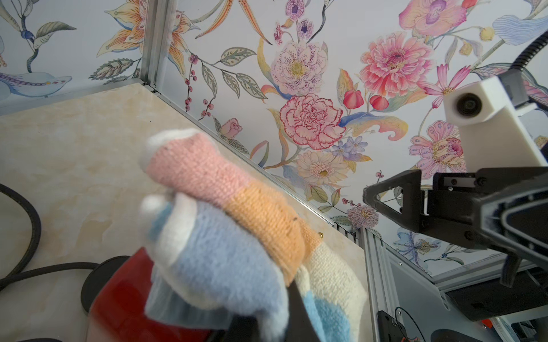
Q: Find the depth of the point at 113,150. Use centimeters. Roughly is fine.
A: 33 centimetres.
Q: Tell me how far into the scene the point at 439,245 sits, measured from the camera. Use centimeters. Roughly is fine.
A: 55 centimetres.
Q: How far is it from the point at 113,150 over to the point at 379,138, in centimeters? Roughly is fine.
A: 54 centimetres.
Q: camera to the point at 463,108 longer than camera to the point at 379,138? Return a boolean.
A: False
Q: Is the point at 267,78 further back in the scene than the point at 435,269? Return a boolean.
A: False
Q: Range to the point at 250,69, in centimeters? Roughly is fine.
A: 46 centimetres.
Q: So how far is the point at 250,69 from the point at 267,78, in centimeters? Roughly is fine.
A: 5 centimetres.
